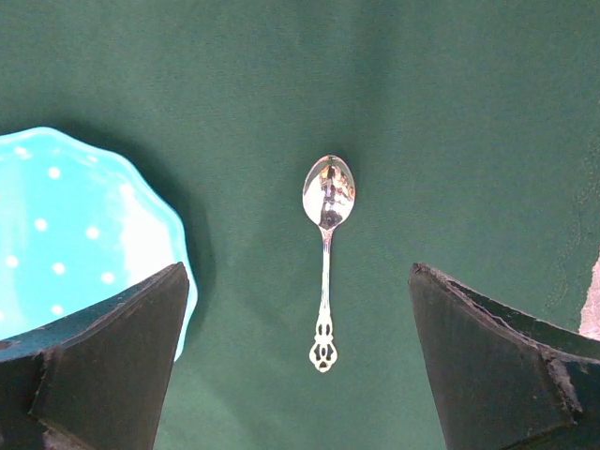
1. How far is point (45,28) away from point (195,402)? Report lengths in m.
0.284 meters
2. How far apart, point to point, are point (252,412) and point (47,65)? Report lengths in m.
0.288 meters
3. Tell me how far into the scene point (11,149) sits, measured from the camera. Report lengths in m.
0.259 meters
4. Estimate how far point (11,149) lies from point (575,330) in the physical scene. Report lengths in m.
0.415 meters
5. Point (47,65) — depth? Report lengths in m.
0.261 meters
